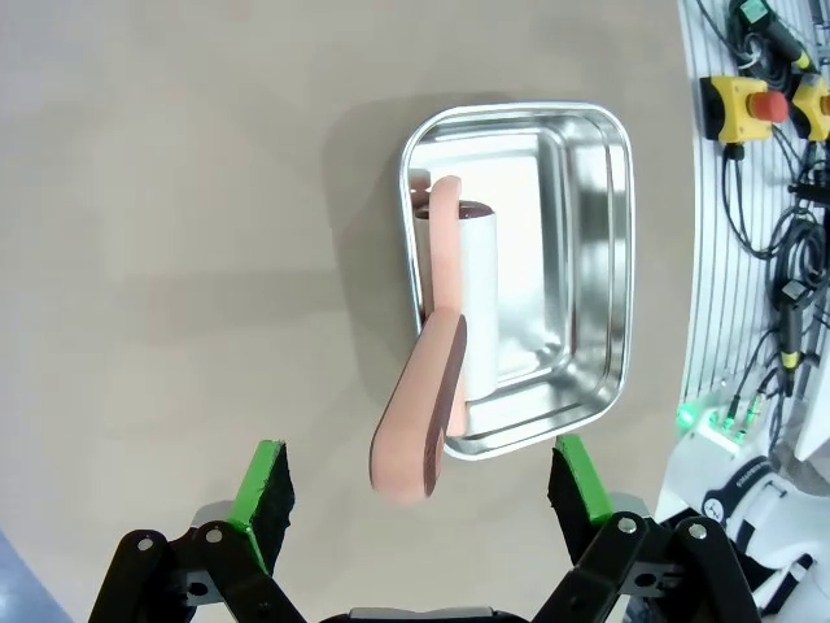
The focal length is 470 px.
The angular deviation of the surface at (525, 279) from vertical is 89 degrees.
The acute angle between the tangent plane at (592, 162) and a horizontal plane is 87 degrees.
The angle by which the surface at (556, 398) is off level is 83 degrees.
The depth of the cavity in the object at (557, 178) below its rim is 0.056 m.
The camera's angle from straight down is 24 degrees.
